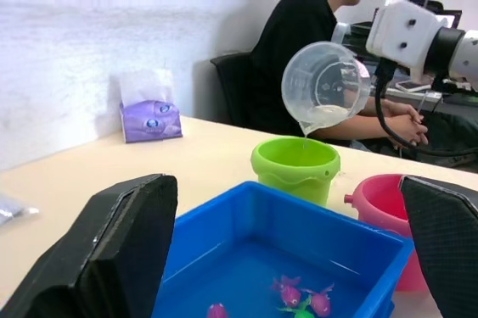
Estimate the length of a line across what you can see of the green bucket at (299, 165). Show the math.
Physical span ≈ 10.4 cm
Endpoints: (254, 149), (332, 178)
Apparent span = sqrt((332 - 254)^2 + (178 - 149)^2) = 83 px
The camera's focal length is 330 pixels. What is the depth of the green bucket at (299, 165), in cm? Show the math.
Distance = focal length * physical span / apparent span = 330 * 10.4 / 83 = 41.3 cm
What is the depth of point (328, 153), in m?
0.415
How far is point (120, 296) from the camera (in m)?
0.062
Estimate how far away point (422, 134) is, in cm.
90.5
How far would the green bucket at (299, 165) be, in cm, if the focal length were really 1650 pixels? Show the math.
Distance = focal length * physical span / apparent span = 1650 * 10.4 / 83 = 206.7 cm
